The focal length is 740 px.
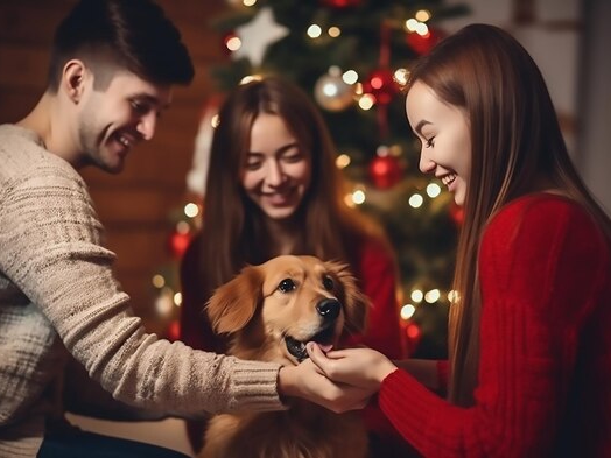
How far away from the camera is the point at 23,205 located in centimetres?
137

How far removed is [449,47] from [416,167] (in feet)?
5.25

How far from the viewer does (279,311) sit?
1414 millimetres

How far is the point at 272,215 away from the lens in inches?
66.1

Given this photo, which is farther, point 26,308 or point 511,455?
point 26,308

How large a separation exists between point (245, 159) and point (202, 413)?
0.59 m

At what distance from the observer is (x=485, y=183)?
1.27 meters

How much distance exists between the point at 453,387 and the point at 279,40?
5.89ft

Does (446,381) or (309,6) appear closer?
(446,381)

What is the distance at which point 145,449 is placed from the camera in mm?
1590

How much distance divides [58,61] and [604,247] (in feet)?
3.76

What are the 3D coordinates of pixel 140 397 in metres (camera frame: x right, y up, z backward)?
(-0.30, -0.31, -1.35)

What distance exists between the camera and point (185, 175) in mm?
4328

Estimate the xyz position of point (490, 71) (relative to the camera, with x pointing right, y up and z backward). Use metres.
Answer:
(0.31, 0.27, -1.25)

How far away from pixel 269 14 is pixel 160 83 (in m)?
1.39

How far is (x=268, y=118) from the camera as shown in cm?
174

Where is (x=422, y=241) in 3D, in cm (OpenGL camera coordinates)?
(47, -5, -294)

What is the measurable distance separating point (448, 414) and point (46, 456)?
815 mm

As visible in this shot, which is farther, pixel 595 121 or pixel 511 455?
pixel 595 121

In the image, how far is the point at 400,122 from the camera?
9.58 feet

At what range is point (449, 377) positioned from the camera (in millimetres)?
1353

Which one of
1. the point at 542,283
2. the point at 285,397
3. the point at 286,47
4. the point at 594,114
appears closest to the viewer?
the point at 542,283

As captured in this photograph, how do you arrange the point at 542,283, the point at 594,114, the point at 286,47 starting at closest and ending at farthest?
1. the point at 542,283
2. the point at 286,47
3. the point at 594,114
